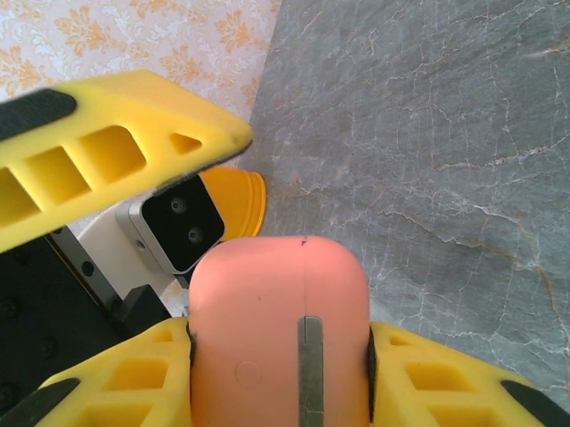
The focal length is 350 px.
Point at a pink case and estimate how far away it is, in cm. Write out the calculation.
Pixel: (254, 285)
Edges: (190, 331), (369, 331)
Size in the image = 369 - 190 = 179 px
True size ≈ 4.0 cm
Distance from the camera = focal length · true size / size in the image = 350 · 4.0 / 179 = 7.8 cm
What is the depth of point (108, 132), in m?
0.073
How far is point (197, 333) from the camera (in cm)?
7.8
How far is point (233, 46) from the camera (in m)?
0.522
